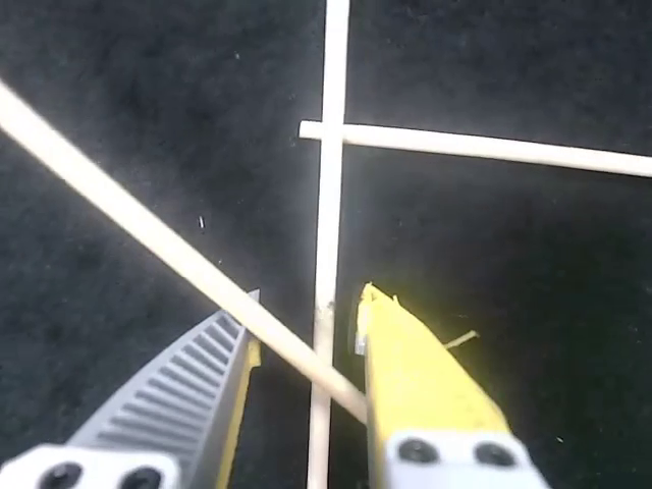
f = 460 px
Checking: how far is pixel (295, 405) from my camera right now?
14.1 cm.
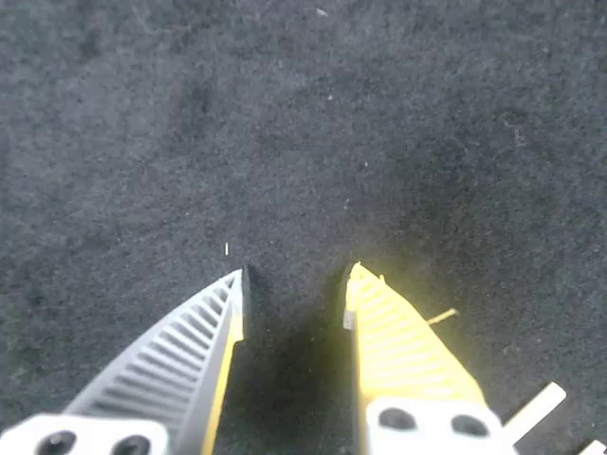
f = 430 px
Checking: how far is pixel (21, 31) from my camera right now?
10.3 cm.
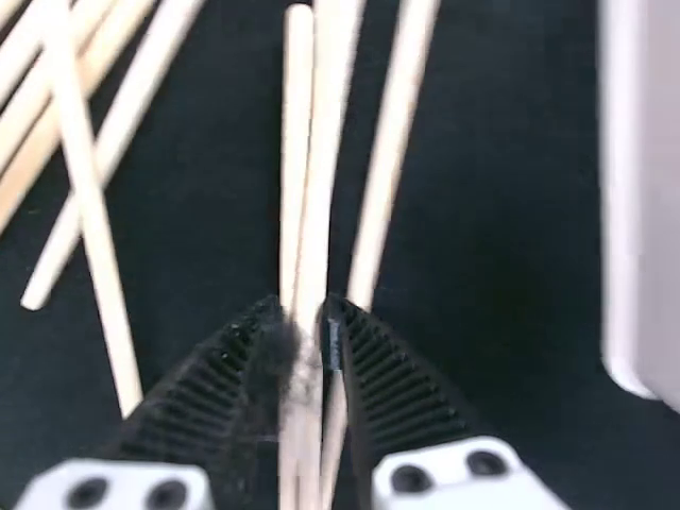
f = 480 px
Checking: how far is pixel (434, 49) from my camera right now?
11.9 cm.
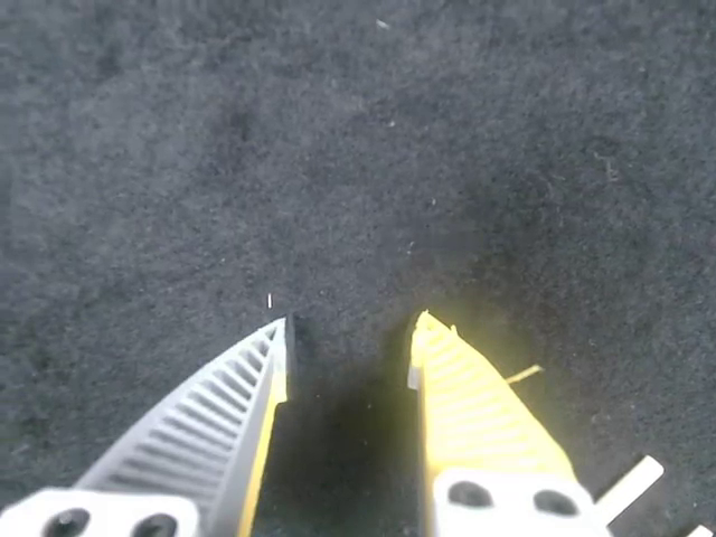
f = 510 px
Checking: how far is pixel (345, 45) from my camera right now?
11.0 cm.
